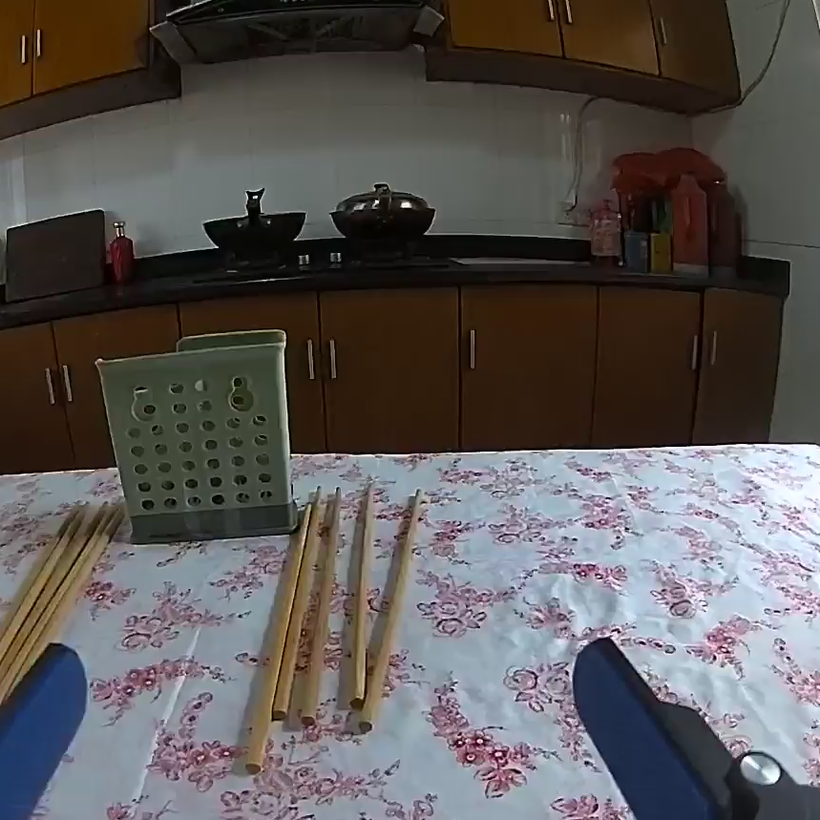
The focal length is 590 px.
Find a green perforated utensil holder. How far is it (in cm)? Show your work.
Position in the image: (199, 417)
Endpoints: (113, 443), (287, 430)
Span in the image = sqrt((287 - 113)^2 + (443 - 430)^2) = 174 px
True span ≈ 12.8 cm
Distance = focal length * true span / span in the image = 590 * 12.8 / 174 = 43.4 cm
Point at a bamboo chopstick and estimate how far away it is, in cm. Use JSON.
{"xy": [407, 550], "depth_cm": 39.6}
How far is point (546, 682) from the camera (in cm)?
27.3
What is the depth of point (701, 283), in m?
1.47
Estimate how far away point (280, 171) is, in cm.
186.3
